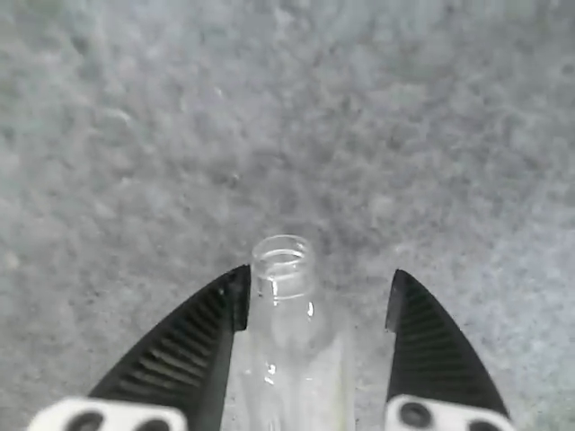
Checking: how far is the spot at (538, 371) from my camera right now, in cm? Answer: 16.6 centimetres, roughly.
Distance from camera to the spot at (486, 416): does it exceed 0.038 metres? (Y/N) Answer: Y
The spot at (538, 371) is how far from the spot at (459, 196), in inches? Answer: It comes to 3.5 inches.
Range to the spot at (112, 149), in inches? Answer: 5.1 inches from the camera.
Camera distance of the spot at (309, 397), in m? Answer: Around 0.160 metres.
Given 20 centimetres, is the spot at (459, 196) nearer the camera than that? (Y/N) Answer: Y
